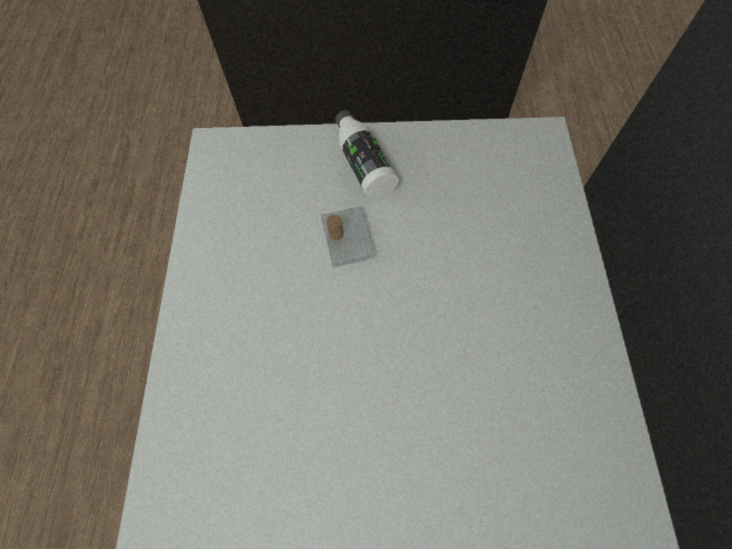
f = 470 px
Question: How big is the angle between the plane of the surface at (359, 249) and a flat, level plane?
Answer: roughly 1 degree

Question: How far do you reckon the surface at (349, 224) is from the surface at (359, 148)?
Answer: roughly 12.4 cm

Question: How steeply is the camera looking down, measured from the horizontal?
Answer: roughly 64 degrees

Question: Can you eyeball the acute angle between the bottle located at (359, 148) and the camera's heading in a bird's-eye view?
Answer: roughly 21 degrees

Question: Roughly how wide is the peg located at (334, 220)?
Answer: roughly 2.3 cm

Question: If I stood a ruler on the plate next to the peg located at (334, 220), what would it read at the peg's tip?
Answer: roughly 3.7 cm

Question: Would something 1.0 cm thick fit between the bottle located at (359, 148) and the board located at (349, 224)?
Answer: yes

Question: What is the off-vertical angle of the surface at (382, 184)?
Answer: roughly 0 degrees

